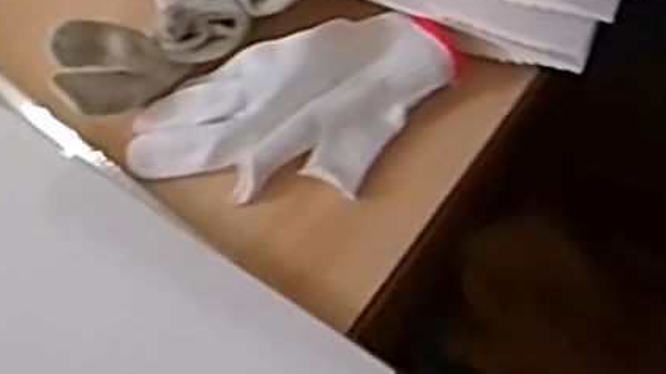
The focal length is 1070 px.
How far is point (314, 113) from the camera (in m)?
0.596
